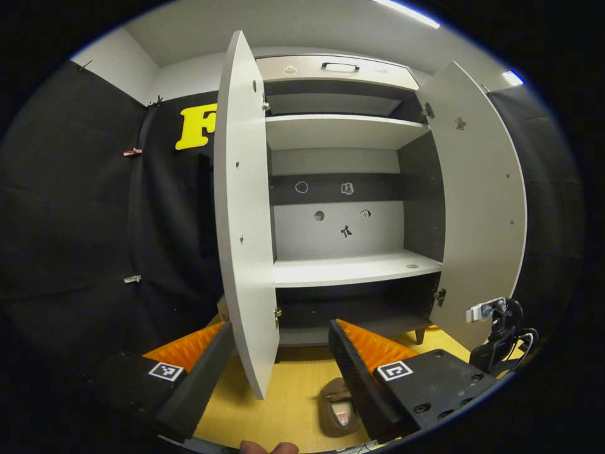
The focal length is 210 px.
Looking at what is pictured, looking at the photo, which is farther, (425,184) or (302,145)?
(302,145)

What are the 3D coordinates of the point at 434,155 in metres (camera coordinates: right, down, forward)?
(0.401, -0.240, 0.472)

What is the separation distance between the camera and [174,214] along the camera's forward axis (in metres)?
0.84

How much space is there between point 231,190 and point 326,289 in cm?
61.7

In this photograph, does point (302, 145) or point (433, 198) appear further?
point (302, 145)

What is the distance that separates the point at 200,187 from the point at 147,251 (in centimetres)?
45.8

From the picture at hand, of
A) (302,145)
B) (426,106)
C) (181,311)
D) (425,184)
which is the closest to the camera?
(426,106)

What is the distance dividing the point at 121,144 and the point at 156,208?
0.45m

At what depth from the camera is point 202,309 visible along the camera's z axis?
2.887 feet

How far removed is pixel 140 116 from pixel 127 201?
23.33 inches

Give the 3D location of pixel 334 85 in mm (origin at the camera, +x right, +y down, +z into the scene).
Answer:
(114, -493, 470)

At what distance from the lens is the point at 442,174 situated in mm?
456

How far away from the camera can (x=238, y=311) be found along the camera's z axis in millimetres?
201

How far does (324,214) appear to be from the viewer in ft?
2.39

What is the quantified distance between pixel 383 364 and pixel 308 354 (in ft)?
1.91

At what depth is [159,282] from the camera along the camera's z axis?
79.2 cm

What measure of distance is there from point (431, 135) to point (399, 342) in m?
0.75

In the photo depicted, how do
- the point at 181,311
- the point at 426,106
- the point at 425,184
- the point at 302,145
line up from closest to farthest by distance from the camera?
the point at 426,106 → the point at 425,184 → the point at 302,145 → the point at 181,311

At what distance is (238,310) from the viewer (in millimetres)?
201

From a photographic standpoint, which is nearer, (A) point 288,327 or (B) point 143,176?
(A) point 288,327

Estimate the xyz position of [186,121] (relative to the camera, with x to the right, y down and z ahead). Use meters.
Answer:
(-0.618, -0.674, 0.834)

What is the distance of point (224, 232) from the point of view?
19.3 cm

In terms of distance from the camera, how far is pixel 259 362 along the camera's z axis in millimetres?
250
